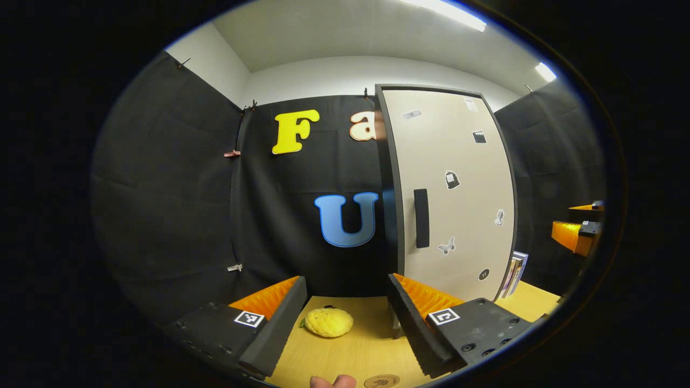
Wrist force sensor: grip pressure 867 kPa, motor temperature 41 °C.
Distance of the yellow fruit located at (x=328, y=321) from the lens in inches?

17.9 inches or so.

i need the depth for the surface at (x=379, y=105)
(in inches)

About 16.1 inches.

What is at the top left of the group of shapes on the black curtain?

It is a yellow letter F.

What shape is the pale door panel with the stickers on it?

A tall rectangle

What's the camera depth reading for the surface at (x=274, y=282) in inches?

31.5 inches, roughly.

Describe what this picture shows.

A wide-angle view past a gripper's black and orange fingers shows a yellow fruit-like object on a wooden surface, with a pale door covered in stickers and black curtains bearing large colourful letters behind it.

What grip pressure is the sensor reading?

The grip pressure reading is 867 kPa.

